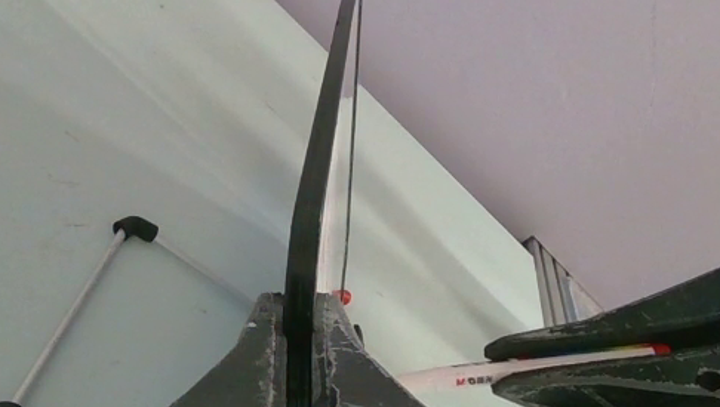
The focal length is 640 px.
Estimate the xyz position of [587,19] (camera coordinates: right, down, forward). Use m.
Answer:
(0.269, -0.219, 0.789)

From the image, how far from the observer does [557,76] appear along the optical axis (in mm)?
822

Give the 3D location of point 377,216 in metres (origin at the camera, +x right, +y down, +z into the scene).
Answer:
(0.014, 0.013, 0.598)

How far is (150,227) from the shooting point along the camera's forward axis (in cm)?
35.8

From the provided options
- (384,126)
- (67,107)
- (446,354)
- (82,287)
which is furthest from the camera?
(384,126)

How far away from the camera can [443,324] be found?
1.836 feet

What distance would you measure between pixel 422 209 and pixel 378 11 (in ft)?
0.907

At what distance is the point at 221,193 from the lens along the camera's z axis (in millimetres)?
438

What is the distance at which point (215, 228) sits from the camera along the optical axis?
1.331 ft

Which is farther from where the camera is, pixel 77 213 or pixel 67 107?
pixel 67 107

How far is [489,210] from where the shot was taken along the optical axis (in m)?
0.917

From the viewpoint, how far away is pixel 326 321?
11.8 centimetres

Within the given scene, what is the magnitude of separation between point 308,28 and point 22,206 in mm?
589

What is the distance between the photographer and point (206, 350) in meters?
0.334

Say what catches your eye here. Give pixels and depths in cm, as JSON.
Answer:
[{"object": "white marker", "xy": [553, 363], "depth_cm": 27.1}]

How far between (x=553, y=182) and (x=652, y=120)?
14.2cm

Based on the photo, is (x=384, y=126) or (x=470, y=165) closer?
(x=384, y=126)

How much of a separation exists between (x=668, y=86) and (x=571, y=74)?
11.6 centimetres
